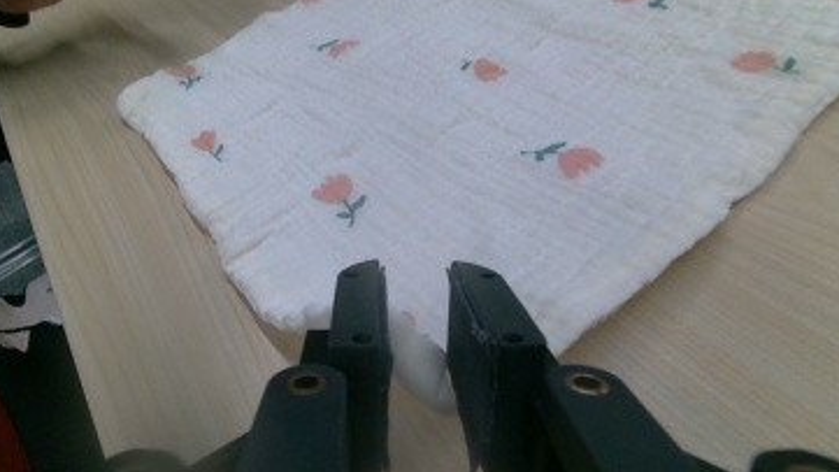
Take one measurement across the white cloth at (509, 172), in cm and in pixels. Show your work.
Actual size ≈ 24.5 cm
Edge pixels: (170, 172), (770, 172)
Apparent size = 770 - 170 = 600 px
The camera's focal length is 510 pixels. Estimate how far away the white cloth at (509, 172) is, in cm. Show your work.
Distance from the camera = focal length * actual size / apparent size = 510 * 24.5 / 600 = 20.8 cm
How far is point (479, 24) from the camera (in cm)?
27.2
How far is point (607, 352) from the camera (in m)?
0.15
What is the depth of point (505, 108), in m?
0.22
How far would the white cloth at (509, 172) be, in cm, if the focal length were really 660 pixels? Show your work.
Distance from the camera = focal length * actual size / apparent size = 660 * 24.5 / 600 = 26.9 cm
